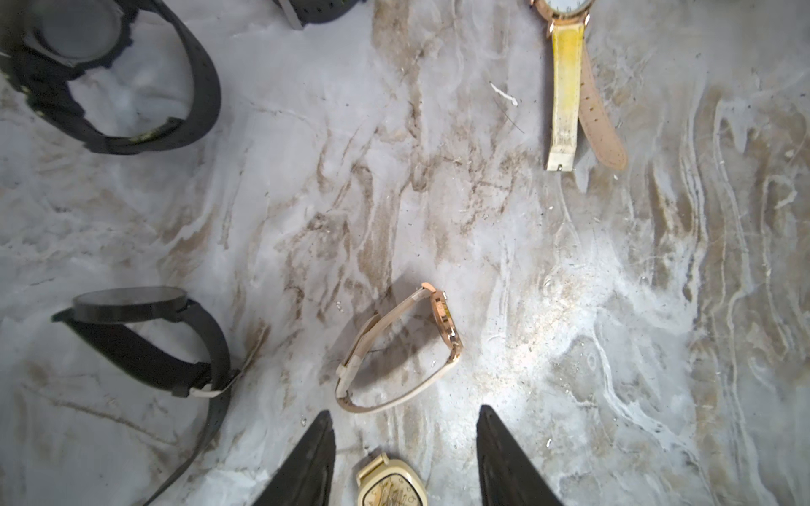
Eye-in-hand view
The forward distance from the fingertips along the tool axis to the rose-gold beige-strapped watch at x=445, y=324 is 4.6 cm.
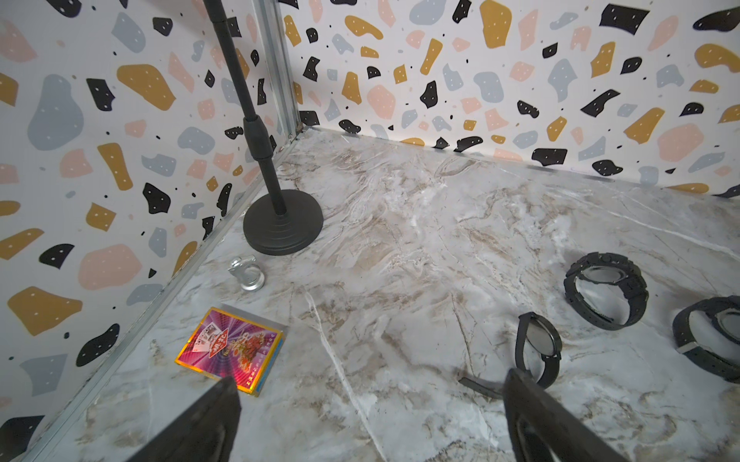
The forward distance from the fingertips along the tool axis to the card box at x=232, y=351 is 12.6 cm.
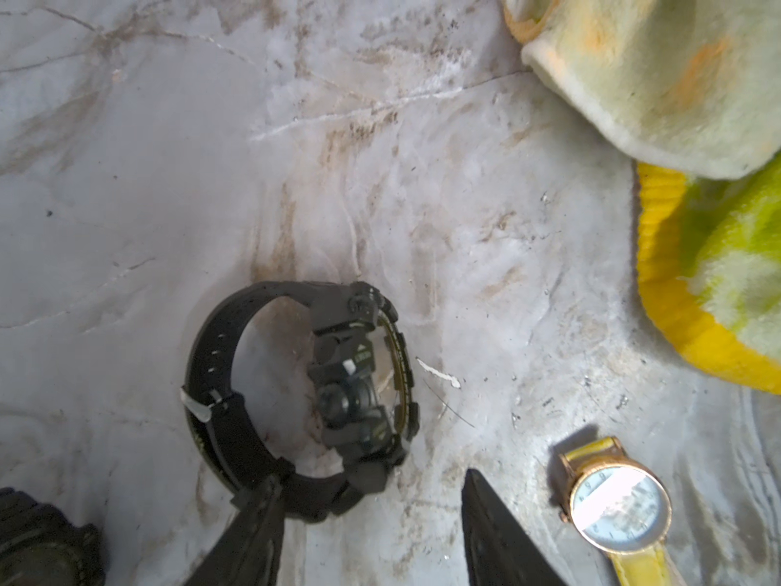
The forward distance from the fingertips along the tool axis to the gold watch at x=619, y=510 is 0.6 cm.
